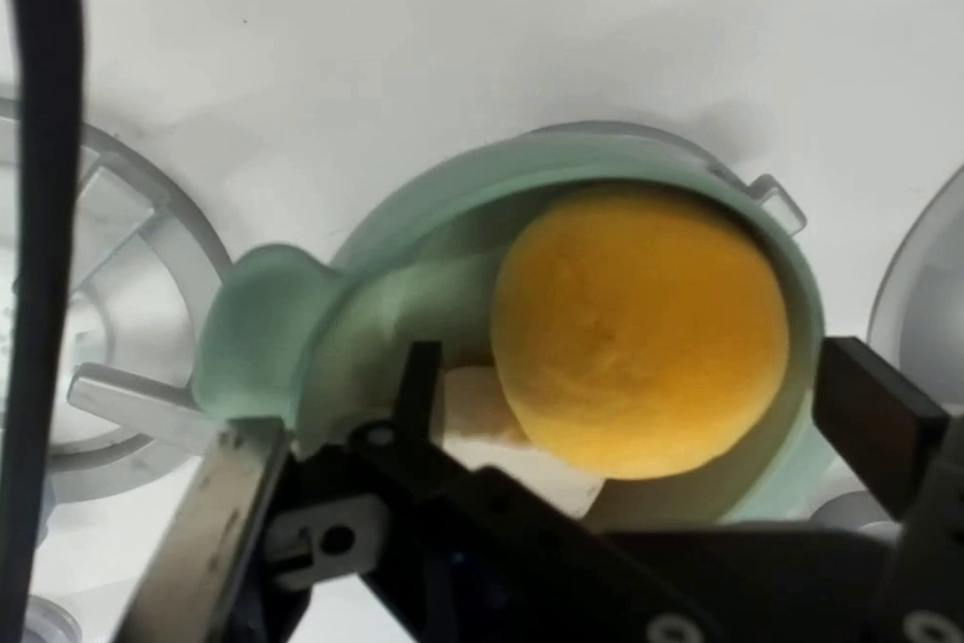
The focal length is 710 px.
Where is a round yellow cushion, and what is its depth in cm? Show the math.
Pixel: (638, 325)
Edges: (491, 332), (787, 332)
Span in pixels = 787 - 491 = 296 px
Actual span ≈ 5.9 cm
Distance = focal length · actual span / span in pixels = 710 · 5.9 / 296 = 14.2 cm
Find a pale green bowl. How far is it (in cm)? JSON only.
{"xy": [417, 299], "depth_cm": 15.6}
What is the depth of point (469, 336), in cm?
16.4
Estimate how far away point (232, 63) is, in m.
0.186
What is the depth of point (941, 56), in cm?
20.5
